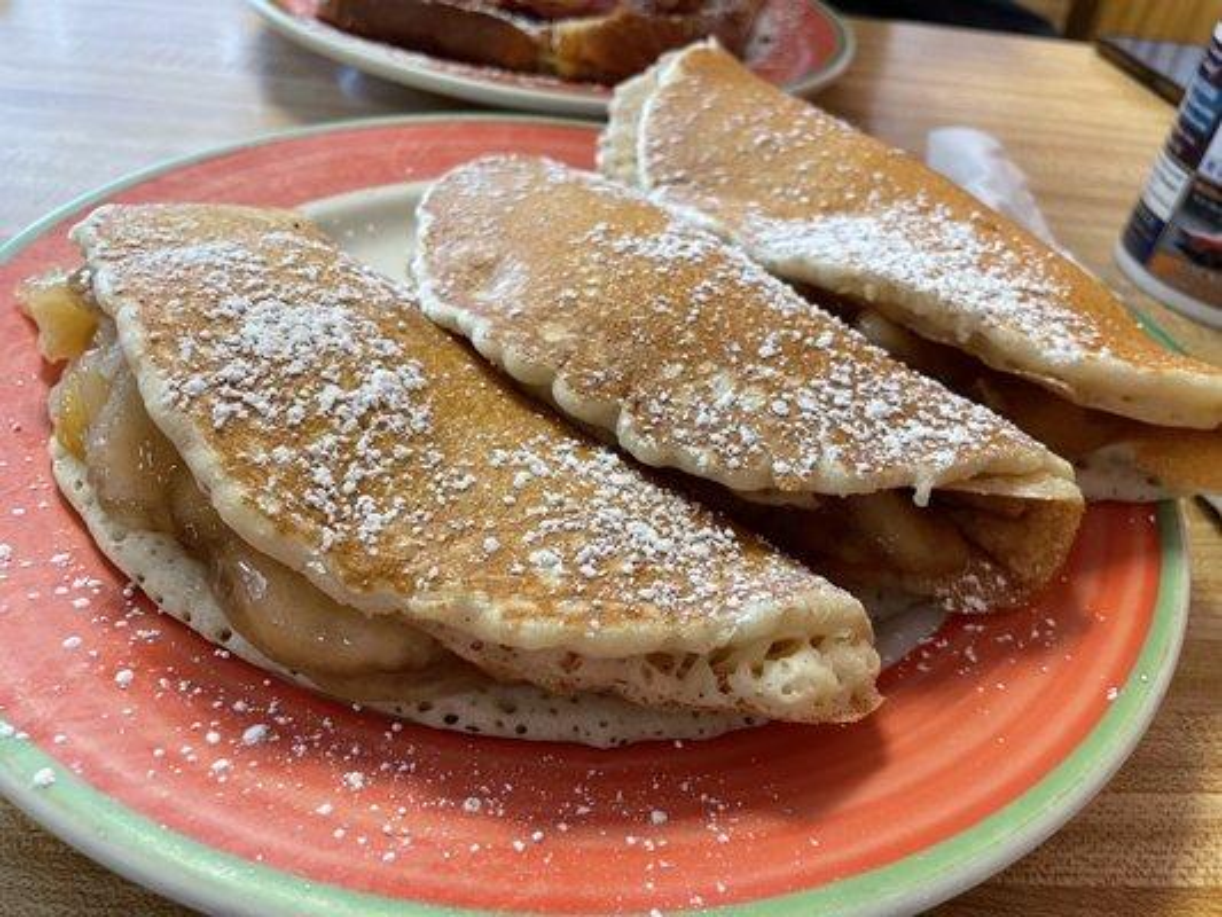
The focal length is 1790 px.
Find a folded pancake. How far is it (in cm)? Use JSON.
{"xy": [404, 500], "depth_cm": 27.7}
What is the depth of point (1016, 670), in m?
0.296
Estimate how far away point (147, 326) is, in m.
0.288
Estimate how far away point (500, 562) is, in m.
0.271
